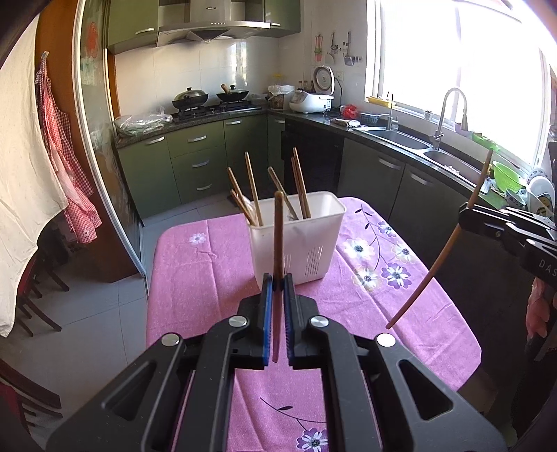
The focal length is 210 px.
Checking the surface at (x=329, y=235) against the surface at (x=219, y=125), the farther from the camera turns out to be the surface at (x=219, y=125).
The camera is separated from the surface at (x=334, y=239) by 332 mm.
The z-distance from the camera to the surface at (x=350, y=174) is 1154 mm.
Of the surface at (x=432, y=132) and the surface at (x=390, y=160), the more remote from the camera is the surface at (x=432, y=132).
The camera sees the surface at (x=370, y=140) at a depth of 941 mm.
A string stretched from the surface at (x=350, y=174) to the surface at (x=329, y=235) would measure 954 mm.
